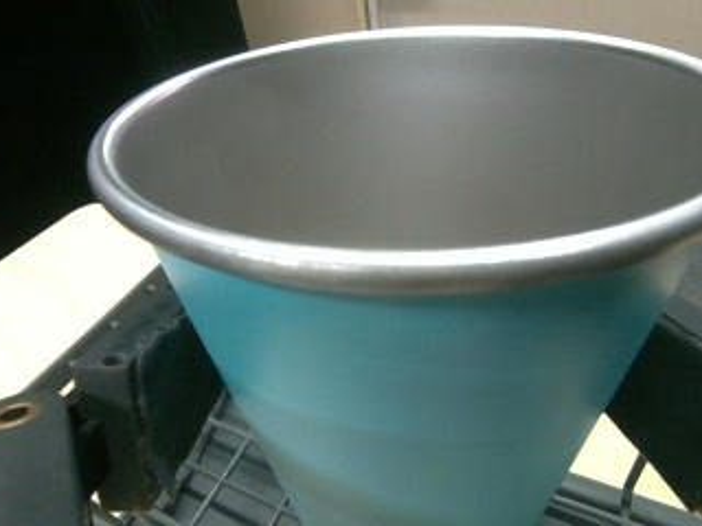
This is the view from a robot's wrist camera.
[INFO] lens-to-cup @ column 444, row 329 distance (centimetres): 4.3
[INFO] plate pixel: plate not visible
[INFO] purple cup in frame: no
